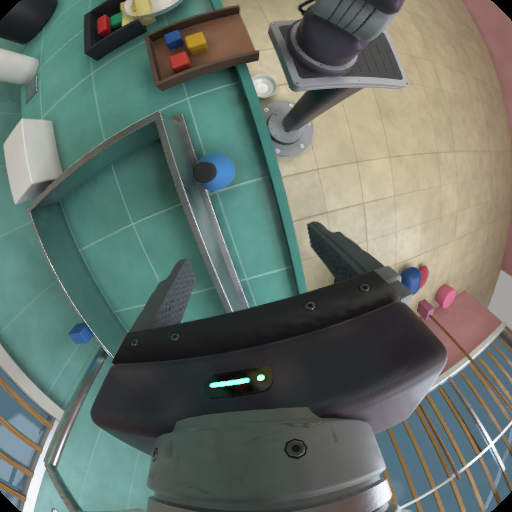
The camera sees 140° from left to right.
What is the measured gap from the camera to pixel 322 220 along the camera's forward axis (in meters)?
1.36

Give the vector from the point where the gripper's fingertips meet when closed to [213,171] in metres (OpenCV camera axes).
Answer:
(-0.047, -0.102, 0.056)

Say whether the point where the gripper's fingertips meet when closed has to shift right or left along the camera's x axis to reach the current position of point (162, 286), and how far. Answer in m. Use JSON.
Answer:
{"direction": "left", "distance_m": 0.062}

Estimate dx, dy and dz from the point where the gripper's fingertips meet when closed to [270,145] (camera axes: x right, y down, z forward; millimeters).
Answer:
(34, -207, 174)

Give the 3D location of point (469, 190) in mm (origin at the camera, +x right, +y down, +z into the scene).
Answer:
(2201, -675, 1273)

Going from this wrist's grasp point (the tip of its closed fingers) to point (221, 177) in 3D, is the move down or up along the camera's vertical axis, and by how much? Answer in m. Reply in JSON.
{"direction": "up", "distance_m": 0.115}

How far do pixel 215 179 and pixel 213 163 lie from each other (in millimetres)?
24

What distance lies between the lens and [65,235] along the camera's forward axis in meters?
0.41

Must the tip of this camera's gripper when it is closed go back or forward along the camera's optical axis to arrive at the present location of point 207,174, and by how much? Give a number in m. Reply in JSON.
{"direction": "forward", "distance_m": 0.057}

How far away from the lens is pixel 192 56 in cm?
26.4

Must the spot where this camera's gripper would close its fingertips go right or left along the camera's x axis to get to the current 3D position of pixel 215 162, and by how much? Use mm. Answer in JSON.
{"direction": "left", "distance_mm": 53}

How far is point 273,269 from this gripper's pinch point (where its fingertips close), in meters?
0.32

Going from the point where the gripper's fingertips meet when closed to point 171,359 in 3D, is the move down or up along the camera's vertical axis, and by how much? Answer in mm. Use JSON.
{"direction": "down", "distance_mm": 38}

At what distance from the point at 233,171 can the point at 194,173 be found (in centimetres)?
10.3

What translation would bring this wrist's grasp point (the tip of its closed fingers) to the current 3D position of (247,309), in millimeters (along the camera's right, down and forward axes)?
(3, 23, -110)

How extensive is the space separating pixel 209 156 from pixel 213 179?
58mm

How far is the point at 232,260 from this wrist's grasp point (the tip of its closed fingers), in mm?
296

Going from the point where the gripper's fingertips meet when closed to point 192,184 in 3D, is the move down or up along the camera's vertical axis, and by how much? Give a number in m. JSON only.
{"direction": "up", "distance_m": 0.129}

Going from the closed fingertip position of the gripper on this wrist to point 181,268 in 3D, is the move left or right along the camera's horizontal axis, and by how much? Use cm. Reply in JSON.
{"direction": "left", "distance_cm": 5.5}

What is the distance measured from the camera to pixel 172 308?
0.13 metres
